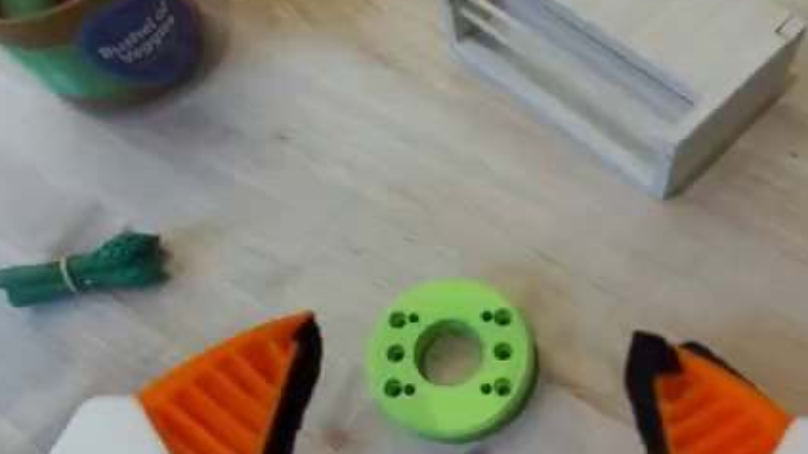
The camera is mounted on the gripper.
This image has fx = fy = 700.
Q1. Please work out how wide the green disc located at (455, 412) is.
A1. About 8.9 centimeters across.

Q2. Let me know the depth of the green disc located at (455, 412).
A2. Roughly 35.4 centimeters from the viewpoint.

